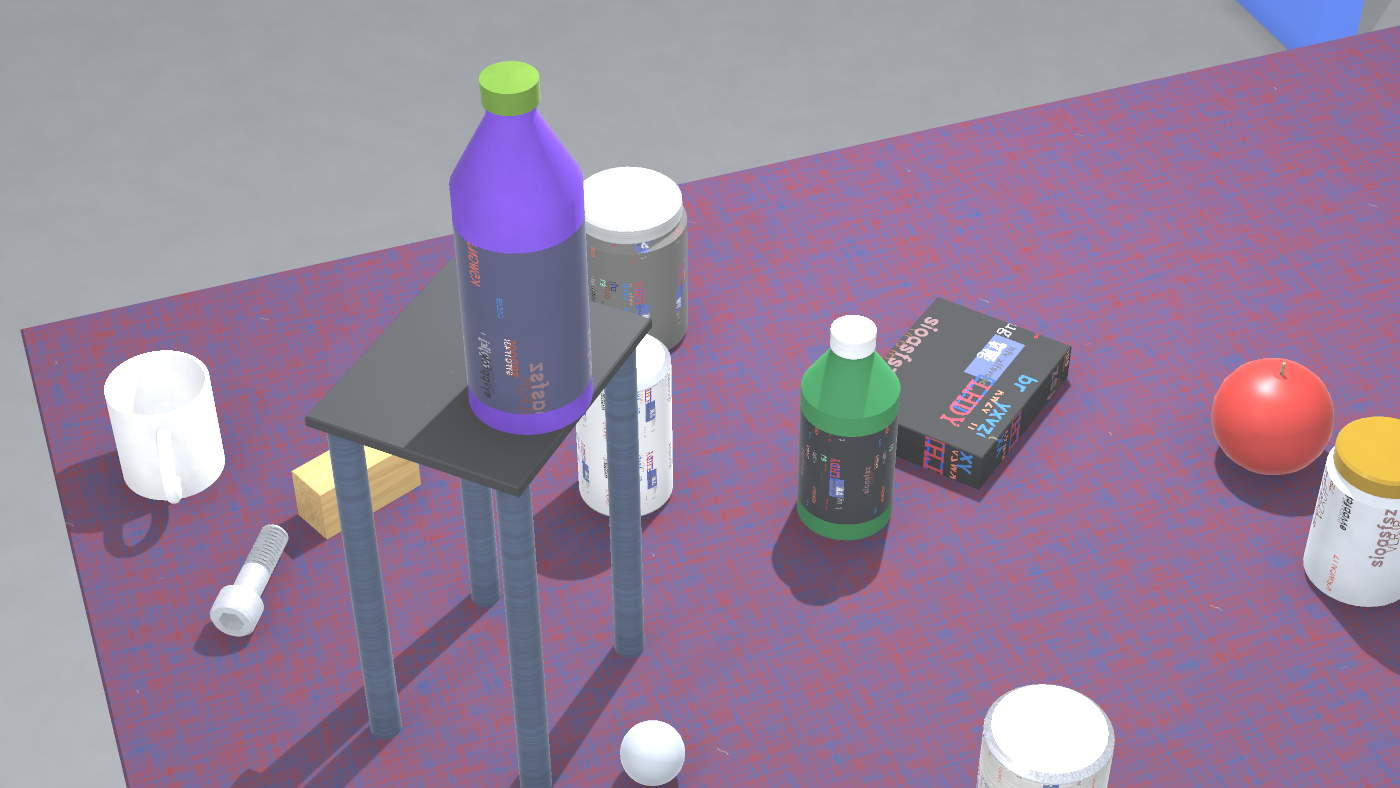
(1) How much distance lies between the bottle near x=521, y=262 and the jar near x=638, y=247, point to point?
[a] 0.5 m [b] 0.7 m
Solution: [a] 0.5 m
(2) Let me know the depth of the mug near x=168, y=440.
[a] 1.5 m [b] 3.2 m
Solution: [a] 1.5 m
(3) Depth estimate for the surface at x=730, y=567, please.
[a] 1.5 m [b] 0.5 m [c] 0.7 m [d] 1.1 m
Solution: [a] 1.5 m
(4) Check which of the bottle near x=521, y=262 and the jar near x=638, y=247 is farther from the camera.
[a] the bottle [b] the jar
Solution: [b] the jar
